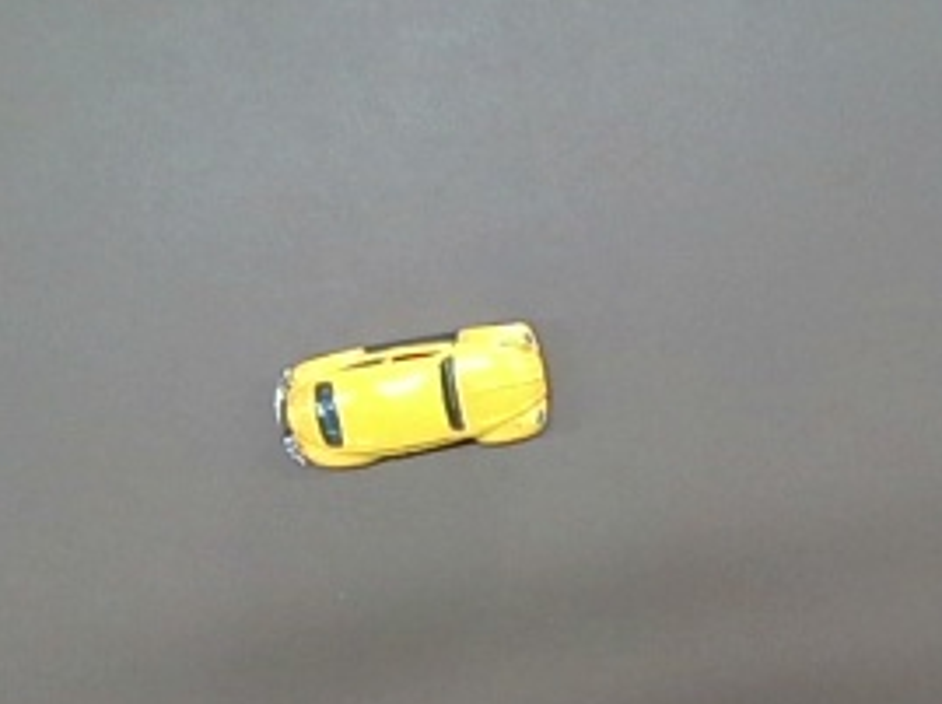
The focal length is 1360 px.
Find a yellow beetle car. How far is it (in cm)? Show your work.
Position in the image: (351, 408)
Opposite edges: (276, 419), (542, 376)
Span in pixels = √((542 − 276)² + (419 − 376)²) = 269 px
True span ≈ 10.8 cm
Distance = focal length × true span ÷ span in pixels = 1360 × 10.8 ÷ 269 = 54.6 cm
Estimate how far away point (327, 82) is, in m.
0.54
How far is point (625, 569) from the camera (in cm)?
58.0
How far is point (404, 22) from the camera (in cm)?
53.5
